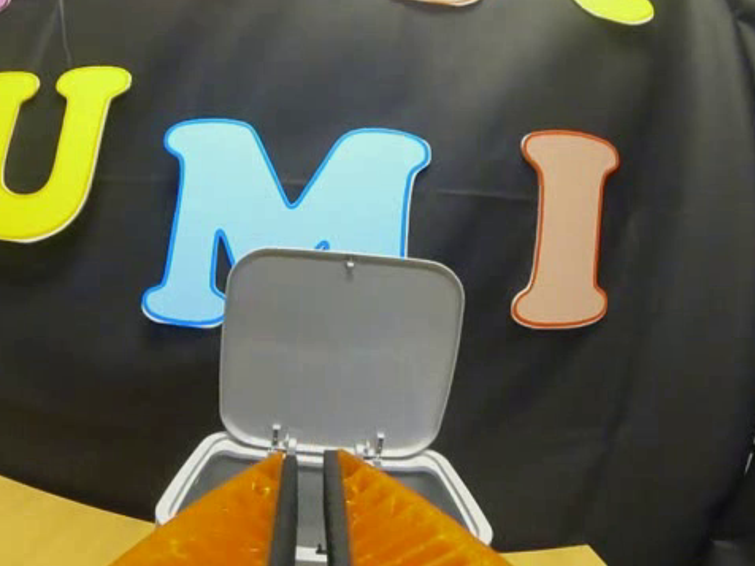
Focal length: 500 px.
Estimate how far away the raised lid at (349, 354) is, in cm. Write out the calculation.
Real span ≈ 19.5 cm
Edges: (221, 341), (456, 365)
Apparent span = √((456 - 221)² + (365 - 341)²) = 236 px
Depth = focal length × real span / apparent span = 500 × 19.5 / 236 = 41.3 cm
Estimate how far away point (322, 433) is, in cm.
40.4
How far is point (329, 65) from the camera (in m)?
0.658
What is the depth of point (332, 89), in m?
0.653
